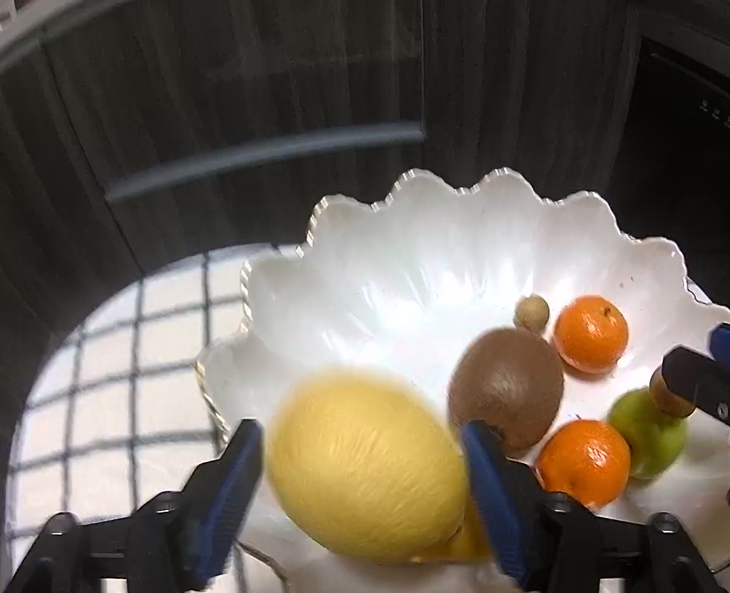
i need the depth for the spot at (391, 181)
Answer in a sentence.
The camera sees the spot at (391, 181) at a depth of 689 mm.

Guess how far the spot at (299, 578) is from the lens. Answer in a sentence.
Looking through the camera, the spot at (299, 578) is about 113 mm away.

Depth-wise, how much farther is the spot at (616, 257) than the spot at (242, 534)? Answer in a sentence.
Subtracting the depth of the spot at (242, 534) from that of the spot at (616, 257) gives 108 mm.

